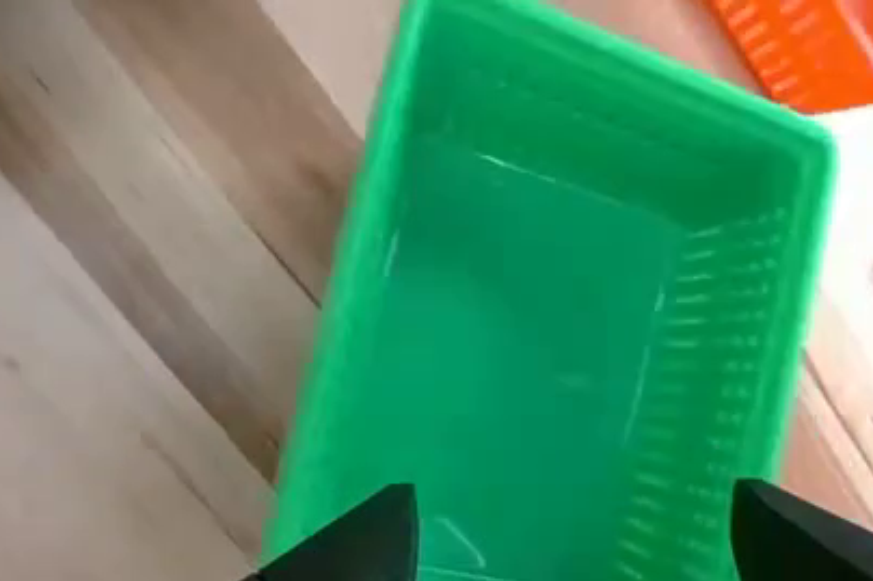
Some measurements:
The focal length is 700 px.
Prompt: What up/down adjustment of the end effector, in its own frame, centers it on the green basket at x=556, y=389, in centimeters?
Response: Down 2.6 centimeters.

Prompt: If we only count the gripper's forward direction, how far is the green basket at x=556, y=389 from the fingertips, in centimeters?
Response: 12.0 centimeters.

